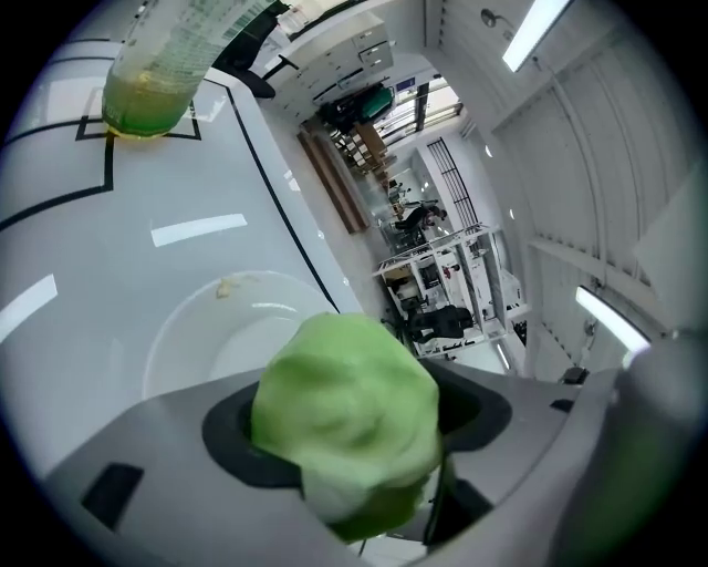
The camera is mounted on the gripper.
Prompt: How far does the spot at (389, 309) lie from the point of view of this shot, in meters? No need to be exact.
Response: 2.8

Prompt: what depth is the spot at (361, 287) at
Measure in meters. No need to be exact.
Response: 2.2

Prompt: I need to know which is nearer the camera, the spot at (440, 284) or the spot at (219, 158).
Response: spot at (219, 158)

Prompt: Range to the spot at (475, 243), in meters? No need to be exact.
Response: 2.2

